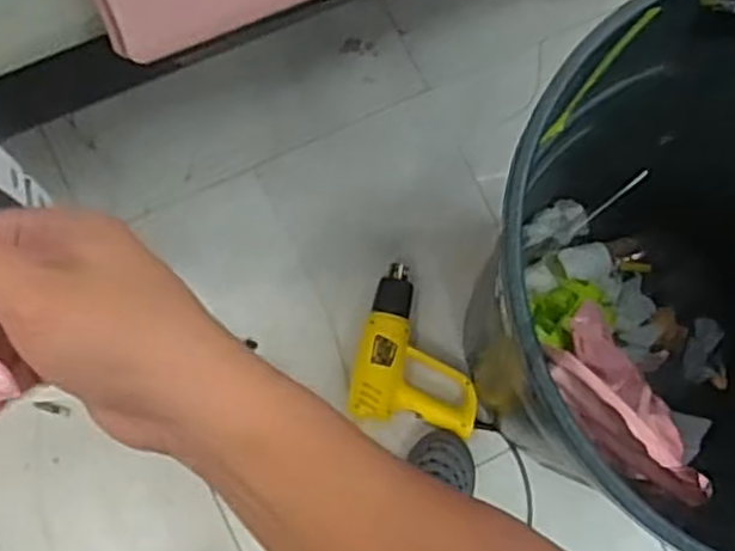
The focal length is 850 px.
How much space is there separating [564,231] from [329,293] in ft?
1.279

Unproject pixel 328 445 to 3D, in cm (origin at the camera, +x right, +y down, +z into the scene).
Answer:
(-1.4, 6.4, 32.2)

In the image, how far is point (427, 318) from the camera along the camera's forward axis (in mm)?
1362

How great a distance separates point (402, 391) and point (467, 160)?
393mm

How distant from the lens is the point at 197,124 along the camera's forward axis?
4.628 ft

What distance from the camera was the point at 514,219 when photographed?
691mm

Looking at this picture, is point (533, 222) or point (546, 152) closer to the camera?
point (546, 152)

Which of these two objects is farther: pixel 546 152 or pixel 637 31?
pixel 546 152

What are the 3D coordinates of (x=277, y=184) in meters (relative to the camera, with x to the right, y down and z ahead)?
(-0.140, -0.145, 1.396)

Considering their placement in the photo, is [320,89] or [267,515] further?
[320,89]

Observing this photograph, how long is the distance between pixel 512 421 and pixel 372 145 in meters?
0.504

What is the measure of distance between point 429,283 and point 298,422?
106.3 centimetres

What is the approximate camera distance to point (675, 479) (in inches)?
32.55

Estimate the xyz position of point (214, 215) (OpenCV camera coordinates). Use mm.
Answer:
(-238, -94, 1389)

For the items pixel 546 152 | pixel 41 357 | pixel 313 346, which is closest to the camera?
pixel 41 357

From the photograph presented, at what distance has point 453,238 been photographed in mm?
1377

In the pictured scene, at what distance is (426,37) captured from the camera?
1421 mm

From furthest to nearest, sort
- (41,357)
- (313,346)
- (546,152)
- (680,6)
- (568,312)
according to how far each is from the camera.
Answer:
(313,346) → (568,312) → (546,152) → (680,6) → (41,357)

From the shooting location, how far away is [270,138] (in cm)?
139.8

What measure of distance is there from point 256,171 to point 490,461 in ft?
1.950

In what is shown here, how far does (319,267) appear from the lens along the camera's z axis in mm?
1392

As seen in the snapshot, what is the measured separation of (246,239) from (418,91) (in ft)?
1.220

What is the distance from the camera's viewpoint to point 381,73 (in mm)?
1415
